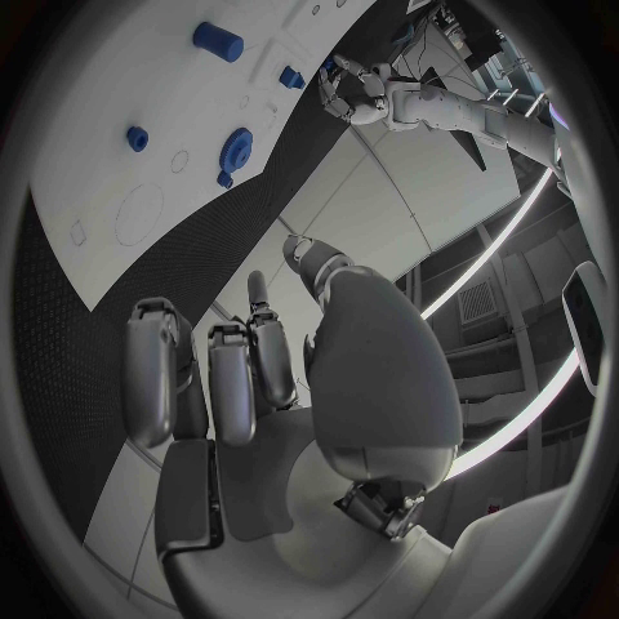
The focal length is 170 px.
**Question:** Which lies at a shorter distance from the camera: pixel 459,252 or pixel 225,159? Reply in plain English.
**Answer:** Pixel 225,159 is closer.

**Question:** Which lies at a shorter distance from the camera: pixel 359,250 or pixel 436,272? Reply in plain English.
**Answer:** Pixel 359,250 is closer.

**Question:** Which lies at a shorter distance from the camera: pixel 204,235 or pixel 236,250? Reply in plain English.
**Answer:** Pixel 204,235 is closer.

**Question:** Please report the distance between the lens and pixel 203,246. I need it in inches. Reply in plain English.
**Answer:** Close to 14.2 inches.

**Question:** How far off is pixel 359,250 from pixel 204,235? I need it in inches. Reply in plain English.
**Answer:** About 51.7 inches, straight-line.

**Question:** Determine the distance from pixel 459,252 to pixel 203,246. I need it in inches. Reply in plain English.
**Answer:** ~132.4 inches

